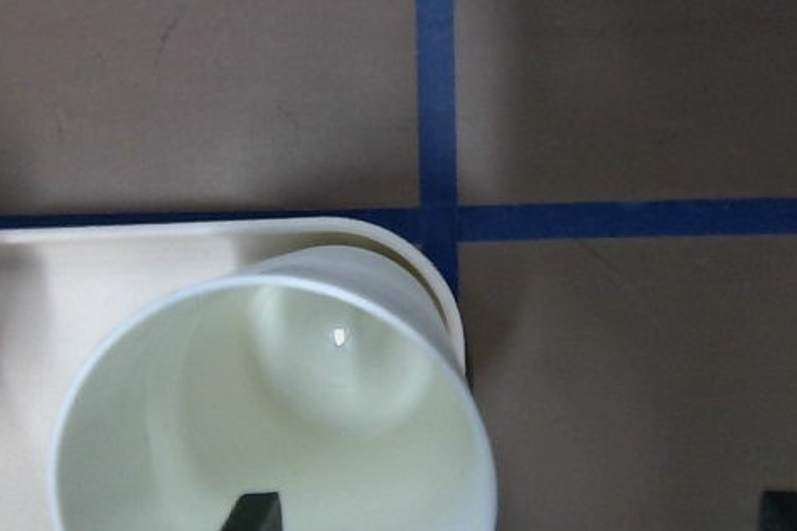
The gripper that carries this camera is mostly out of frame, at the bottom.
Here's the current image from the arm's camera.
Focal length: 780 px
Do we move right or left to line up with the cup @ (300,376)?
left
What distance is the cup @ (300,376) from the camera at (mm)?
about 217 millimeters
